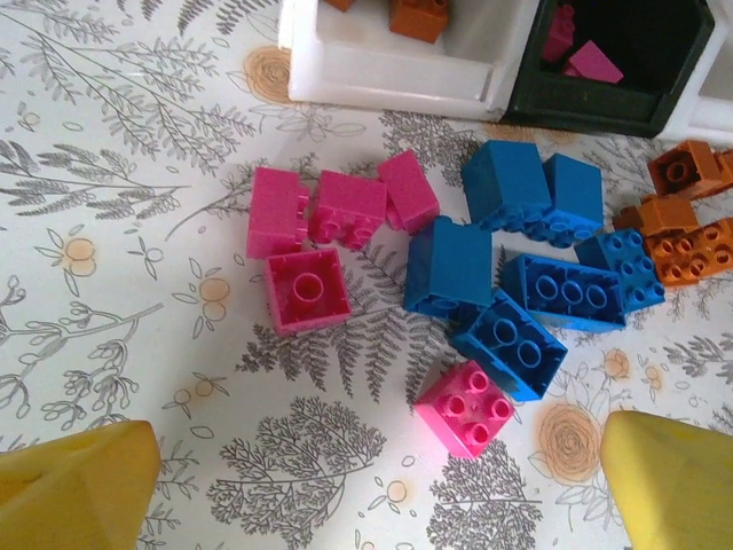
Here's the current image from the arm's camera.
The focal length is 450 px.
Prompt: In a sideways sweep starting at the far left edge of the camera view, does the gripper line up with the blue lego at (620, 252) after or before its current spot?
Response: after

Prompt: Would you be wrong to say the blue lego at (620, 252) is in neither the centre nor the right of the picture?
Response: yes

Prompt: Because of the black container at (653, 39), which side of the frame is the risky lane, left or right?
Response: right

